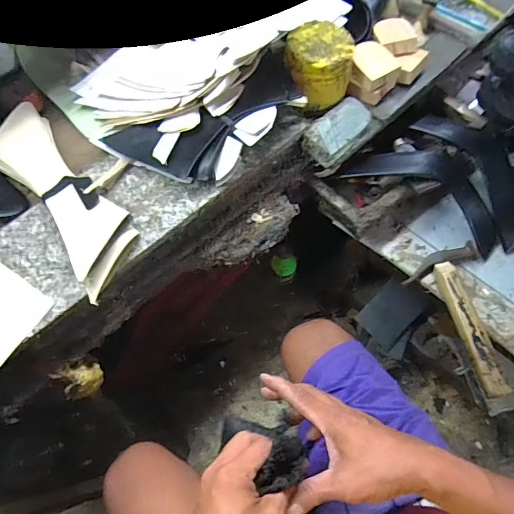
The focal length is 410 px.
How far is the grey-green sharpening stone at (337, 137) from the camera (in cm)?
60.4
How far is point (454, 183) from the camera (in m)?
0.638
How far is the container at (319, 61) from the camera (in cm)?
58.5
